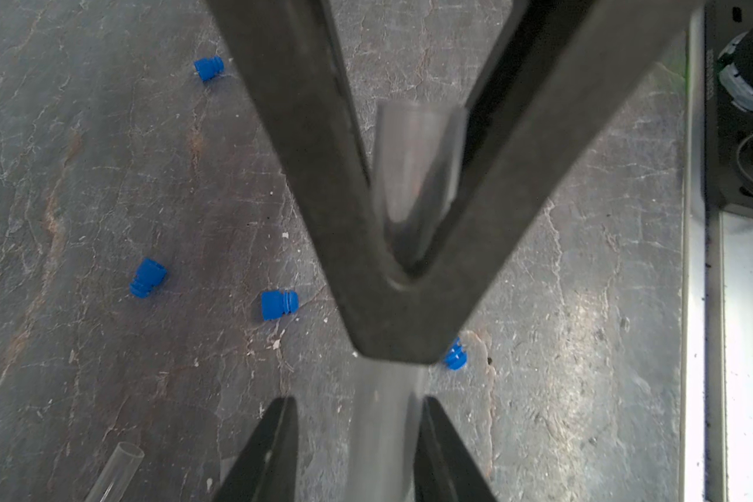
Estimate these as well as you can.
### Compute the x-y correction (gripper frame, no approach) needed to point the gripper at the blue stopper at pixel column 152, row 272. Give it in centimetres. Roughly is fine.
left: 12 centimetres; down: 6 centimetres

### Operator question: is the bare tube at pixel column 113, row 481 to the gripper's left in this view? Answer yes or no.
yes

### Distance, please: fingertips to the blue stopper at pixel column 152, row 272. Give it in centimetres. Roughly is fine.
19 centimetres

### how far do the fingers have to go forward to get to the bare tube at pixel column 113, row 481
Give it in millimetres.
60 millimetres

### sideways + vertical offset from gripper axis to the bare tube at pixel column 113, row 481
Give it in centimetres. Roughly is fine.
left: 13 centimetres; down: 13 centimetres

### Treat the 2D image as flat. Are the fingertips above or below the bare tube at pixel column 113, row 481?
above

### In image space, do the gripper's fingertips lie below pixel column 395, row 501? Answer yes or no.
no

